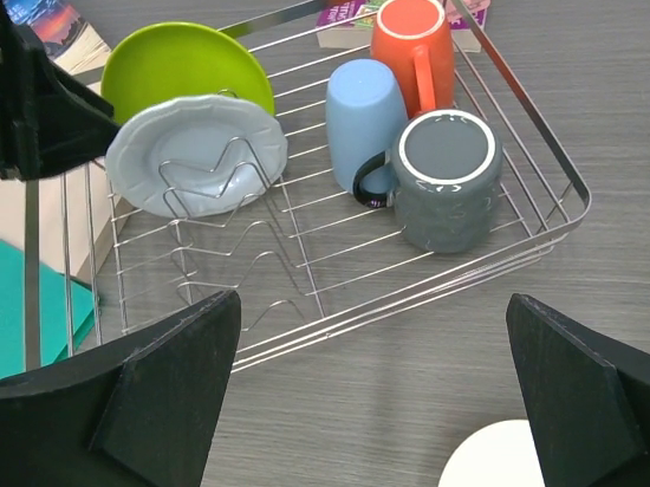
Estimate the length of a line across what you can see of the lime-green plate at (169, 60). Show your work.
Actual span ≈ 13.1 cm
Edge pixels: (103, 75), (260, 65)
Apparent span = sqrt((260 - 103)^2 + (75 - 65)^2) = 157 px
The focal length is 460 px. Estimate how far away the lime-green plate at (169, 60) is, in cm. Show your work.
Depth = focal length * actual span / apparent span = 460 * 13.1 / 157 = 38.4 cm
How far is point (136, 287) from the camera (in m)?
0.460
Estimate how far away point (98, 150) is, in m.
0.344
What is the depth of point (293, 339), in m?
0.412
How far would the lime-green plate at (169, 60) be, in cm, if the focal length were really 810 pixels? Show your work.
Depth = focal length * actual span / apparent span = 810 * 13.1 / 157 = 67.6 cm
